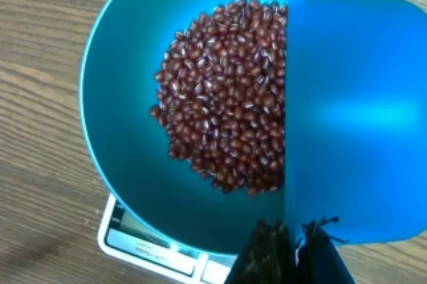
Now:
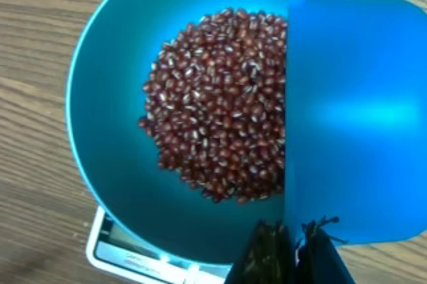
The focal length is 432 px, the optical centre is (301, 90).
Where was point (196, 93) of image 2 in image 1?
[208, 83]
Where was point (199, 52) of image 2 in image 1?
[212, 42]
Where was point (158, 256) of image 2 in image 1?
[168, 245]
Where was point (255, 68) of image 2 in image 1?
[267, 59]
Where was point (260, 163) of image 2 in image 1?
[271, 155]
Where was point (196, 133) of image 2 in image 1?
[208, 123]
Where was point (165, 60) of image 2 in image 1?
[177, 49]
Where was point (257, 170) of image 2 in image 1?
[268, 161]
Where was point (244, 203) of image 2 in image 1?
[254, 195]
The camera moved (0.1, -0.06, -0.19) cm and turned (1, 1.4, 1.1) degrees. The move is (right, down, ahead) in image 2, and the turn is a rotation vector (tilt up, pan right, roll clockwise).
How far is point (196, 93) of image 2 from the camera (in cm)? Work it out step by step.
In image 1: (208, 83)
Lens distortion: small
Corrected for the turn = (208, 83) rotated by (-1, -1.4, -1.1) degrees = (197, 92)
Parallax in x = 197 − 196 = 1 px, too small to triangulate
Estimated depth ≈ 26.3 cm
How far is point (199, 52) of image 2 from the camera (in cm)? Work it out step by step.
In image 1: (212, 42)
Lens distortion: small
Corrected for the turn = (212, 42) rotated by (-1, -1.4, -1.1) degrees = (200, 51)
Parallax in x = 200 − 199 = 1 px, too small to triangulate
Estimated depth ≈ 26.8 cm
